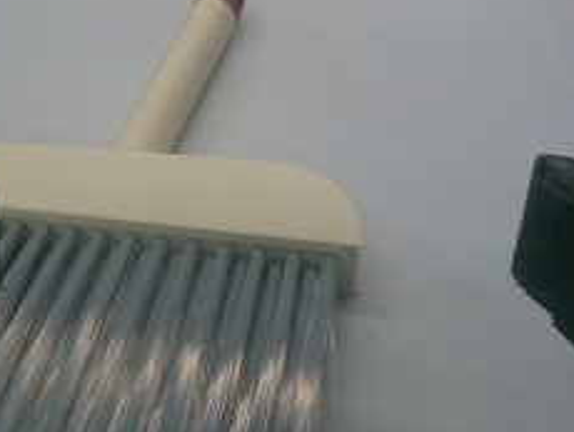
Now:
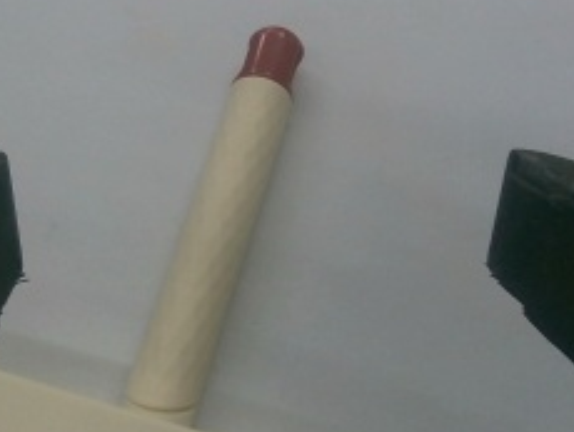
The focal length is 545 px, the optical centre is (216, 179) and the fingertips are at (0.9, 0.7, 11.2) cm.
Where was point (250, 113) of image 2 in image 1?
[204, 21]
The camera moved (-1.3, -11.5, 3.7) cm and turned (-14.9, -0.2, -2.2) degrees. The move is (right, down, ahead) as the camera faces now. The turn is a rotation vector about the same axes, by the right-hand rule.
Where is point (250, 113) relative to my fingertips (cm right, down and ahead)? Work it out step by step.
Match in image 1: (204, 21)
Lens distortion: small
Without the rotation = (204, 21) rotated by (14.9, 0.2, 2.2) degrees = (214, -150)
Disparity in y = -150 - 113 = -263 px
Pixels from centre = -150 - 179 = -329 px
Depth = (focal length * move down - pixels from centre * move ahead) / disparity = (545 * (-11.5) - (-329) * 3.7) / (-263) = (-6267.5 - (-1217.3)) / (-263) = -5050.2 / (-263) = 19.2 cm
Right of the camera = (x - centre x) * depth / focal length = (250 - 216) * 19.2 / 545 = 1.2 cm
Down from the camera = (y - centre y) * depth / focal length = (113 - 179) * 19.2 / 545 = -2.3 cm
Offset = (right, down, depth) - fingertips = (1.2, -2.3, 19.2) - (0.9, 0.7, 11.2) = (0.3, -3.0, 8.0) cm
Between the fingers? no
